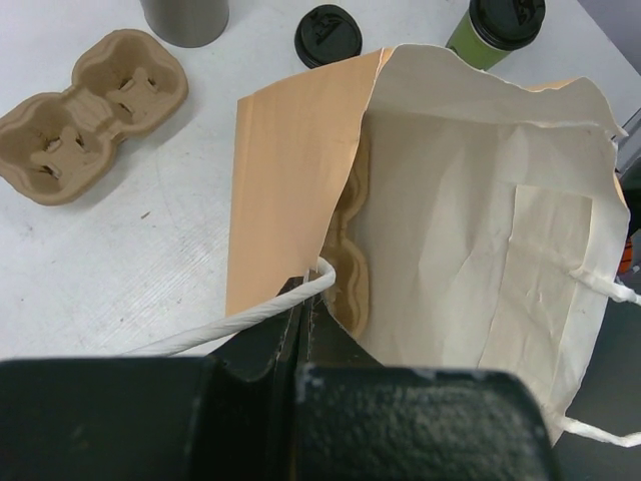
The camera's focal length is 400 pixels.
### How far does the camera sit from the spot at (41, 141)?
42.9 cm.

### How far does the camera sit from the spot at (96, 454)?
2.9 cm.

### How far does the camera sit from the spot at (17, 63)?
45.6 cm.

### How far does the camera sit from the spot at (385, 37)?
54.7 cm.

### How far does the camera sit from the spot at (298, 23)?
51.0 cm.

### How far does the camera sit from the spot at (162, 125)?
47.9 cm.

